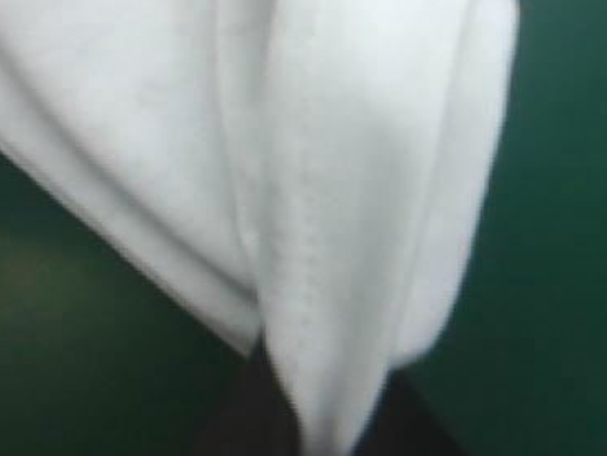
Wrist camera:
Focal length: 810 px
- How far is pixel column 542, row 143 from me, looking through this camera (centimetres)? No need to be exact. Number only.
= 13
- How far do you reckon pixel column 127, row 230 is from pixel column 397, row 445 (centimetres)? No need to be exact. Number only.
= 6
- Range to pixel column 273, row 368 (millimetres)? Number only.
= 101
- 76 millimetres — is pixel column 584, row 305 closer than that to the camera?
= no
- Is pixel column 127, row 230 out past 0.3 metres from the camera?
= no
